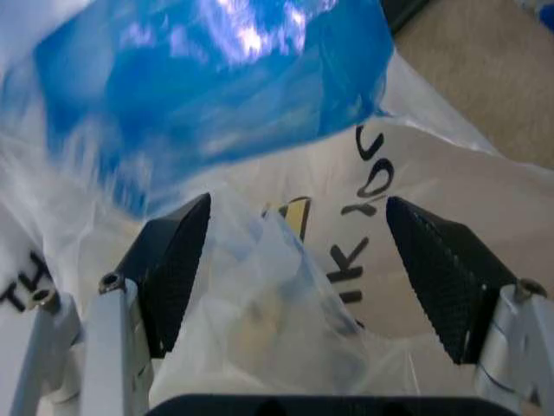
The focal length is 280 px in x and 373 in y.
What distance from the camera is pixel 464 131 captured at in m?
0.663

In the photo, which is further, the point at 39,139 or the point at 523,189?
the point at 523,189

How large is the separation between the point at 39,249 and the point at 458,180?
725 mm

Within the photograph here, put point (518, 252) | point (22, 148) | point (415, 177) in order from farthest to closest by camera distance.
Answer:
point (415, 177)
point (518, 252)
point (22, 148)

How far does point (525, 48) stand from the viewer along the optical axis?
0.678 meters

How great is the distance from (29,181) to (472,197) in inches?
28.65

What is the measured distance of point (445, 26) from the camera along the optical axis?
0.804 meters

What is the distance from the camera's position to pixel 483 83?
68.7 cm

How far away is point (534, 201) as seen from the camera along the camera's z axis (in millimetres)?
549

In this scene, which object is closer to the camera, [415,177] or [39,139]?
[39,139]

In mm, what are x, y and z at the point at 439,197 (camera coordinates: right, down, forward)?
(368, -21, 629)

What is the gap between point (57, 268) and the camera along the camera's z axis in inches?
9.13

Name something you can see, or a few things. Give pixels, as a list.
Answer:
- garbage bag (286, 320)

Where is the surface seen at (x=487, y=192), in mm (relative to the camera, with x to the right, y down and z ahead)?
(447, -27, 589)

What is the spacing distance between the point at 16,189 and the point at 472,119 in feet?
2.687

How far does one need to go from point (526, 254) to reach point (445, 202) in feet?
0.505

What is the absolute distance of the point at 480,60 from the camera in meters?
0.715

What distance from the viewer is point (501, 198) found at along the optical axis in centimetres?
57.3
